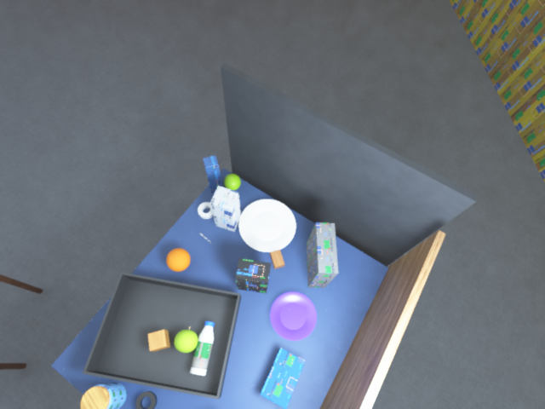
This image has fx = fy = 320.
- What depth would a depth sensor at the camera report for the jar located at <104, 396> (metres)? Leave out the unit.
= 0.857
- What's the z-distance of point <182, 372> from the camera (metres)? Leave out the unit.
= 1.008
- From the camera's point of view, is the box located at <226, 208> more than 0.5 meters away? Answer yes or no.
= yes
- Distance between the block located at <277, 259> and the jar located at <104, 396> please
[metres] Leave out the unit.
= 0.635
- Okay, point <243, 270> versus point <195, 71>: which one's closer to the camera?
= point <243, 270>
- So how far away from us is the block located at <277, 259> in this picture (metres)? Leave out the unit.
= 1.158
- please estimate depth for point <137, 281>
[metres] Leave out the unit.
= 1.123
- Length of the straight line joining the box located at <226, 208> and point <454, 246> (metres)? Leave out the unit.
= 1.703
